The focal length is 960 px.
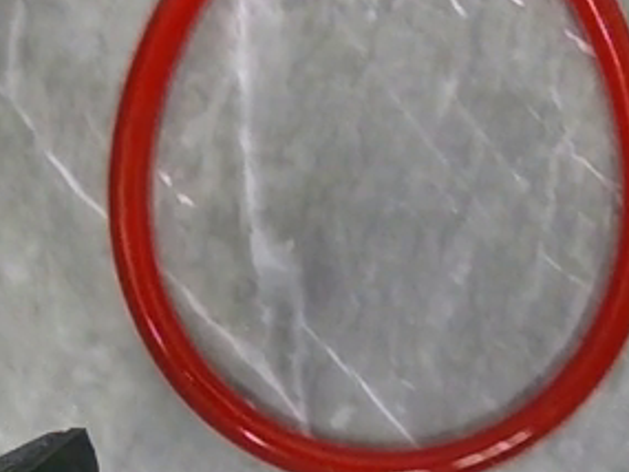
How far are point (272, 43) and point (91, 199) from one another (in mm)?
75

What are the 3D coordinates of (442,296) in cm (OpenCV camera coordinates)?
(4.2, 2.0, 30.6)

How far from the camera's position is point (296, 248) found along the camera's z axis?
307 millimetres

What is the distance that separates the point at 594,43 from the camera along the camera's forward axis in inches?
12.06

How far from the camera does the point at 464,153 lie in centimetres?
31.0

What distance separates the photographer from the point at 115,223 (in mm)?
298

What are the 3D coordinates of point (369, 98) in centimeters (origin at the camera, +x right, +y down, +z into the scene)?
(1.8, -4.3, 31.2)

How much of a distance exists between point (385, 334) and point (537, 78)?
0.10m

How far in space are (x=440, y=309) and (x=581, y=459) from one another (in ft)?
0.22

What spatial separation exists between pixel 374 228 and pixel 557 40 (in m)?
0.09

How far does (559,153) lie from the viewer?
31.1 centimetres

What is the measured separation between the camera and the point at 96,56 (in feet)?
1.02

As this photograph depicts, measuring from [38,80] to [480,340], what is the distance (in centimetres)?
16.1

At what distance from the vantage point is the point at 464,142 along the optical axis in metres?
0.31

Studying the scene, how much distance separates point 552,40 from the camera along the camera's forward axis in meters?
0.31

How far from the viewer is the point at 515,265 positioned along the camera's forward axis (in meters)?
0.31

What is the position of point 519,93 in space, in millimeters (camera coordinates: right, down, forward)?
(67, -46, 312)
